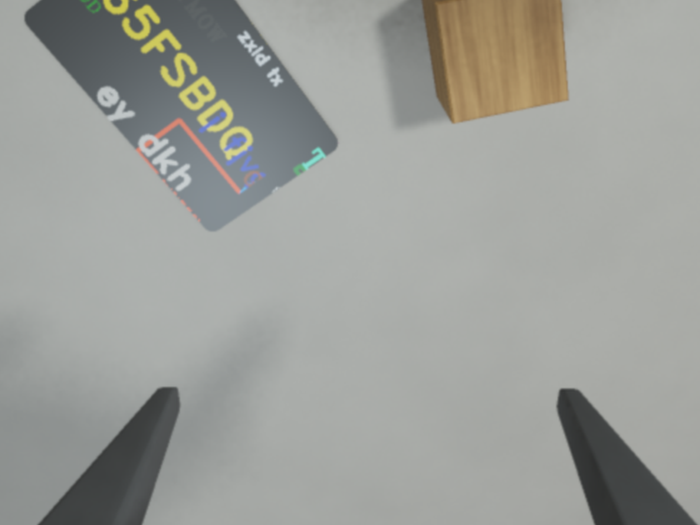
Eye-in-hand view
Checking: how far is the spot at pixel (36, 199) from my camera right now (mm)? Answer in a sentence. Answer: By my estimate, the spot at pixel (36, 199) is 238 millimetres from the camera.
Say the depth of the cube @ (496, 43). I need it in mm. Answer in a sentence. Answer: Looking through the camera, the cube @ (496, 43) is about 188 millimetres away.
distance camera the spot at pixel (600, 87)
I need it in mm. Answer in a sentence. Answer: The spot at pixel (600, 87) is at a depth of 227 millimetres.
